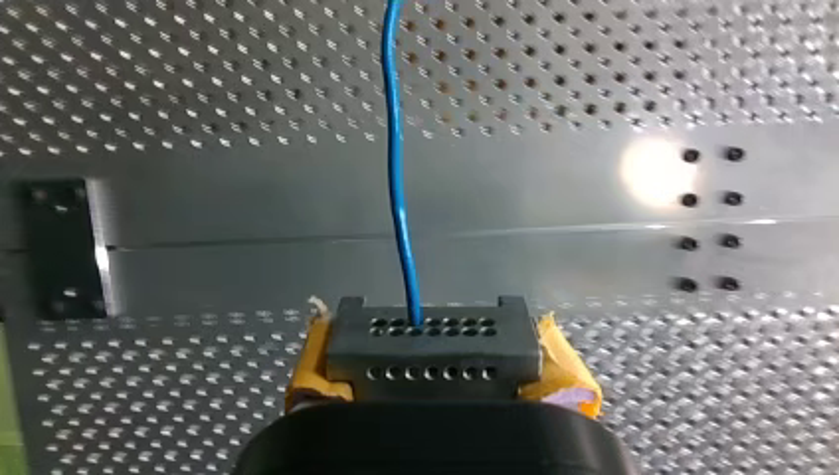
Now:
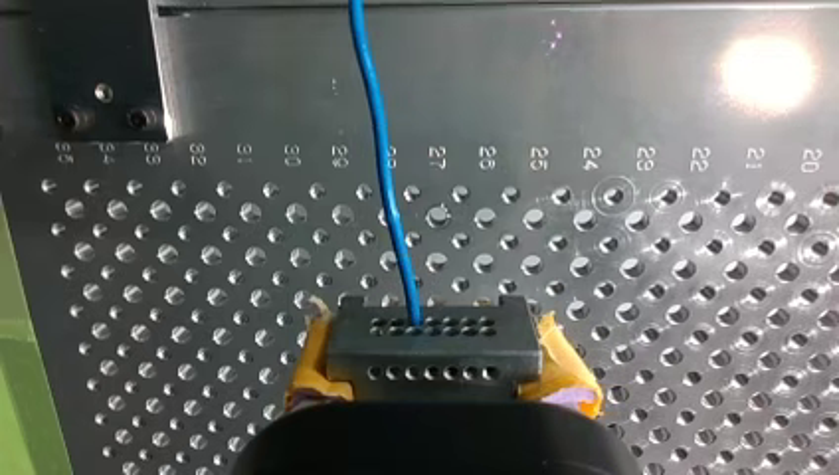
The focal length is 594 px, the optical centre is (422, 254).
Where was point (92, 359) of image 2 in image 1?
[58, 453]
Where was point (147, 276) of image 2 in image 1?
[95, 396]
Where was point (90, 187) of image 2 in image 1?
[63, 344]
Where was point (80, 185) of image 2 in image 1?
[52, 345]
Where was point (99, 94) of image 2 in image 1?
[68, 293]
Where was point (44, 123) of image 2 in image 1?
[34, 311]
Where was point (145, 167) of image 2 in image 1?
[95, 331]
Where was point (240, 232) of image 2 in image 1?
[152, 364]
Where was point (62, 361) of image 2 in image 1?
[39, 457]
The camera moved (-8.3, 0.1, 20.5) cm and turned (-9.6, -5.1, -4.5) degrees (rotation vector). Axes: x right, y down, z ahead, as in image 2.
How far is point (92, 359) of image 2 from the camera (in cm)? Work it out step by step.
Same point in image 1: (58, 453)
Lens distortion: small
Corrected for the turn = (58, 453) rotated by (9.6, 5.1, 4.5) degrees = (129, 316)
Parallax in y = 316 - 359 = -43 px
Pixels from centre = 316 - 254 = 62 px
Depth = (focal length * move down - pixels from centre * move ahead) / parallax = (594 * 0.1 - 62 * 20.5) / (-43) = (59.4 - 1271) / (-43) = -1211.6 / (-43) = 28.2 cm
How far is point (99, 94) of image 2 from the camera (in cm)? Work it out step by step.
Same point in image 1: (68, 293)
Lens distortion: small
Corrected for the turn = (68, 293) rotated by (9.6, 5.1, 4.5) degrees = (136, 169)
Parallax in y = 169 - 94 = 75 px
Pixels from centre = 169 - 254 = -85 px
Depth = (focal length * move down - pixels from centre * move ahead) / parallax = (594 * 0.1 - (-85) * 20.5) / 75 = (59.4 - (-1742.5)) / 75 = 1801.9 / 75 = 24.0 cm
